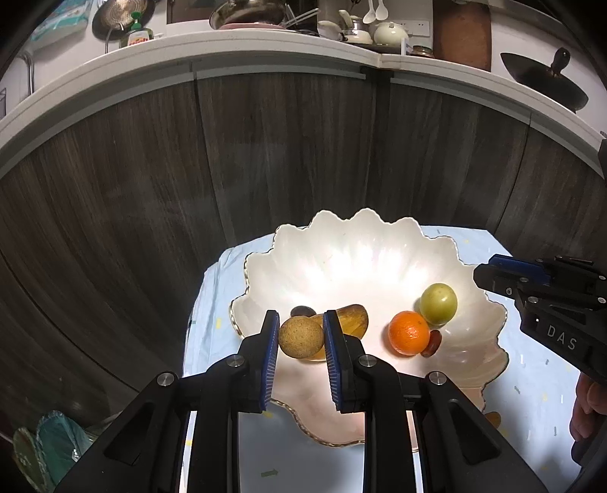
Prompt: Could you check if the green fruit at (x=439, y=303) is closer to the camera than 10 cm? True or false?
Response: false

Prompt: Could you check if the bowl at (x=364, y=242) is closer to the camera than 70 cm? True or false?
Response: true

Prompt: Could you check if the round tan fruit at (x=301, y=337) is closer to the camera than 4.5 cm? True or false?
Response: false

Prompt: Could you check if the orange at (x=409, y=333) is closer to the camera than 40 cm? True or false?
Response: true

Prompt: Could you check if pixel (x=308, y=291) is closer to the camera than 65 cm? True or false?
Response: true

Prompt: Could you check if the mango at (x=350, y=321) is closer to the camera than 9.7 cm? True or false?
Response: false

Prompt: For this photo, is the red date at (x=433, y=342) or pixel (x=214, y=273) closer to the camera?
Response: the red date at (x=433, y=342)

